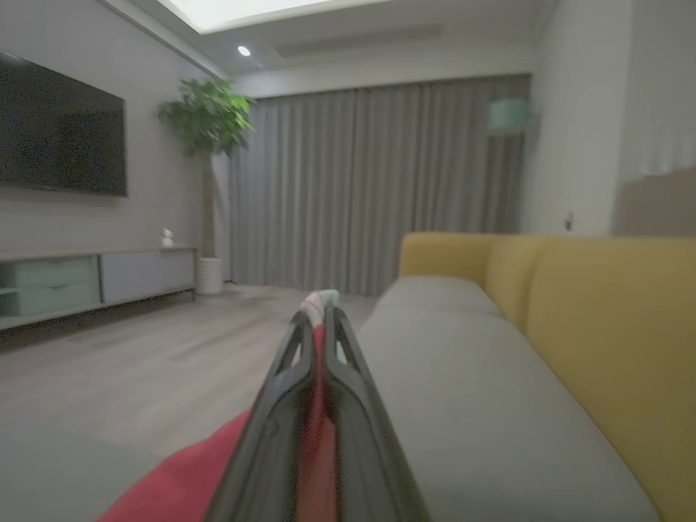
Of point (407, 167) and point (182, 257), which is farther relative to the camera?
point (407, 167)

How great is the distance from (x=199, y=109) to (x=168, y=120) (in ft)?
0.963

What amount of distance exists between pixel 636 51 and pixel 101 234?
3132 mm

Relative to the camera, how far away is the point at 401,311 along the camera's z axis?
4.601 ft

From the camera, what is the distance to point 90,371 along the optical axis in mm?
1485

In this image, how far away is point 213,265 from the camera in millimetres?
3307

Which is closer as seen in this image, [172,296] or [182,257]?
[182,257]

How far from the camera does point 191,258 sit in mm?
2951

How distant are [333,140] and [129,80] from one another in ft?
6.216

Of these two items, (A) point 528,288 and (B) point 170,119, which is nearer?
(A) point 528,288

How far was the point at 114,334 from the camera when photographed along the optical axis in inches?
78.98

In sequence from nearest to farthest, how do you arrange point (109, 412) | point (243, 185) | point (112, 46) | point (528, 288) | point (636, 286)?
point (636, 286)
point (109, 412)
point (528, 288)
point (112, 46)
point (243, 185)

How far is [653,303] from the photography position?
608 millimetres

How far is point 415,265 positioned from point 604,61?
1.542 metres

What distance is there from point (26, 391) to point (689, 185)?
7.723 ft

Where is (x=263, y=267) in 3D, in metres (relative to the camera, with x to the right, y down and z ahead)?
(-0.982, 0.081, 4.087)

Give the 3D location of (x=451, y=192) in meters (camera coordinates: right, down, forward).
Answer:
(0.968, -0.641, 3.546)

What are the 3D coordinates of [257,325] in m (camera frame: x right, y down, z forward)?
(-0.628, 0.446, 2.415)

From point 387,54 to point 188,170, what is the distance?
2.178 m

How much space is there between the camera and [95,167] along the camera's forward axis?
2315 millimetres

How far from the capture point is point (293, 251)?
3.991 metres

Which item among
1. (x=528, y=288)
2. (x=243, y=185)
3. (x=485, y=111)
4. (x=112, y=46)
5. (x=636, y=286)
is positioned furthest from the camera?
(x=243, y=185)

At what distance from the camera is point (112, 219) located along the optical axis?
2.557 m
